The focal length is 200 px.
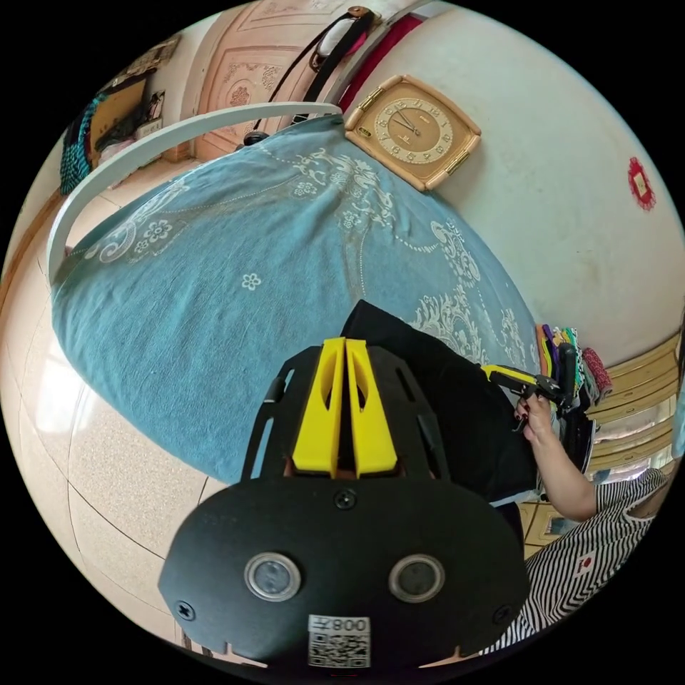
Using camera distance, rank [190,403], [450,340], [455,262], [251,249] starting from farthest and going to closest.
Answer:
1. [455,262]
2. [450,340]
3. [251,249]
4. [190,403]

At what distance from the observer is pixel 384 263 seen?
0.47 m

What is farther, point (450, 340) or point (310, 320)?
point (450, 340)

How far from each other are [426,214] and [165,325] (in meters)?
0.94

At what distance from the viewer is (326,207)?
0.43 meters

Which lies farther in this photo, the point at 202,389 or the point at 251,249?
the point at 251,249

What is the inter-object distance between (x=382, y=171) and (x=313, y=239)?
0.64 metres

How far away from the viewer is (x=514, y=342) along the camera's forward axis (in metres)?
0.83

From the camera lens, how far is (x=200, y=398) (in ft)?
0.73

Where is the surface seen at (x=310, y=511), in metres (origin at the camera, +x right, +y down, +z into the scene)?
(-0.009, 0.045, 0.044)

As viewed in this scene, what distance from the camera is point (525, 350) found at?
0.93m

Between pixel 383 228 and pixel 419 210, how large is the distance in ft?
1.11

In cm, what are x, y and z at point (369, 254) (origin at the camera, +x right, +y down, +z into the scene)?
(6.1, -23.3, 45.8)

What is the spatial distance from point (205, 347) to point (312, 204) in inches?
16.02

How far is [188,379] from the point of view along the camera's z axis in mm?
220

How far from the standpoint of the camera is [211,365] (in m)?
0.24

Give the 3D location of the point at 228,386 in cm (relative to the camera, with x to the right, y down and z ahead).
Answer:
(-15.9, 5.0, 24.7)

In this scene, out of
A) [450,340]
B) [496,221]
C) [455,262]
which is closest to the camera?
[450,340]

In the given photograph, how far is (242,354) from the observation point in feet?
0.88

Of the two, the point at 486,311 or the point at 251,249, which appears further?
the point at 486,311

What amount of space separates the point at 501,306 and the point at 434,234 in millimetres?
536

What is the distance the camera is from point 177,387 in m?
0.21

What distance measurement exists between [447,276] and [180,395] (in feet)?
2.55
